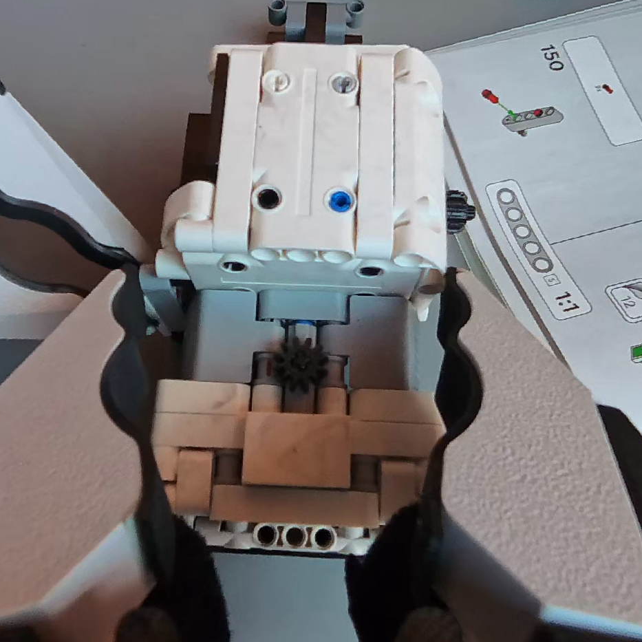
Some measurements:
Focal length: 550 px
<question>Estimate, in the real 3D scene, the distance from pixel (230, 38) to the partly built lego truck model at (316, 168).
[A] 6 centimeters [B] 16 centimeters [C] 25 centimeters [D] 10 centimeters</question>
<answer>B</answer>
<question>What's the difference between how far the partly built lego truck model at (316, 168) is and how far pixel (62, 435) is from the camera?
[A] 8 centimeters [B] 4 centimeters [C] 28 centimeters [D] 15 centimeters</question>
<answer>B</answer>
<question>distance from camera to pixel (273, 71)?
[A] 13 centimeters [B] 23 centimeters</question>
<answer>A</answer>
